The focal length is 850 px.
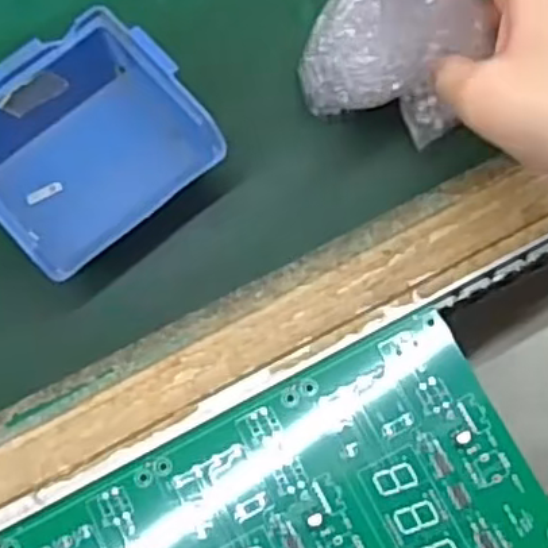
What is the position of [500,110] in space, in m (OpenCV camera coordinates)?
(0.090, -0.065, 0.335)

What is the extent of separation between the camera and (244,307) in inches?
16.15

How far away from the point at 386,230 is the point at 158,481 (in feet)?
0.529

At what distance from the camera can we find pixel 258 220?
435 mm

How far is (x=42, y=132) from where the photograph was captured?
1.473ft

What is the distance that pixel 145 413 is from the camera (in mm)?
402

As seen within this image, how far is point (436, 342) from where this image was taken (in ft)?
1.328

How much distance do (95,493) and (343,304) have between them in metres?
0.145

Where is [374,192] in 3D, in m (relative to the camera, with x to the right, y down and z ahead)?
(0.052, -0.042, 0.436)

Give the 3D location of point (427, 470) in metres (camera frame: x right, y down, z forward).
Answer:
(0.071, 0.091, 0.388)

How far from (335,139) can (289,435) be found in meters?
0.152

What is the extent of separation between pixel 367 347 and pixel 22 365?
0.551 feet

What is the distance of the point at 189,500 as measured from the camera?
39.8cm

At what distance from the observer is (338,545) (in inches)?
15.06

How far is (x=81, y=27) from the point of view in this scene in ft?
1.368

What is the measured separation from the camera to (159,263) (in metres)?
0.431

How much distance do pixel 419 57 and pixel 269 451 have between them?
19.6 cm

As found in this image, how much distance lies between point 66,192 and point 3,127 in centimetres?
4.2
